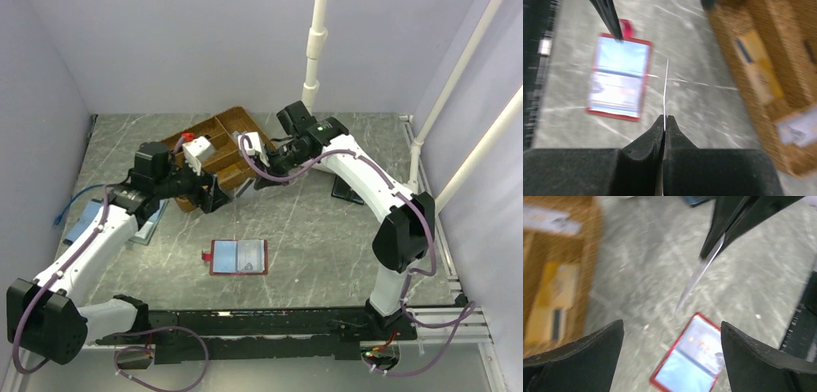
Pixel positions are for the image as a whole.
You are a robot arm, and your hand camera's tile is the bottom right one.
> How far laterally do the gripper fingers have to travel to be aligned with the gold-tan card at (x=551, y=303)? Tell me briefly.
Maybe 0.214 m left.
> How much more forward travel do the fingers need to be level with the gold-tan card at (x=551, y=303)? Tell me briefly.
Still 0.118 m.
